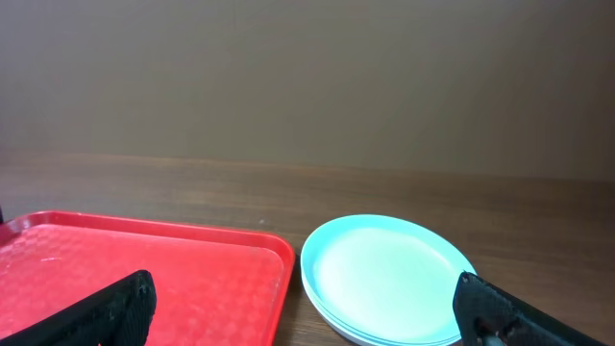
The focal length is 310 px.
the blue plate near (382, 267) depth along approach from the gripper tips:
8.2 in.
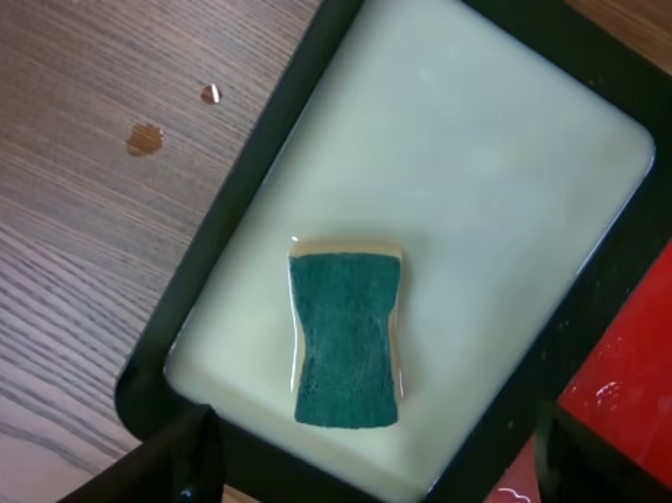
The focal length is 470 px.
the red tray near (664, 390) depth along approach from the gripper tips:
5.5 in.
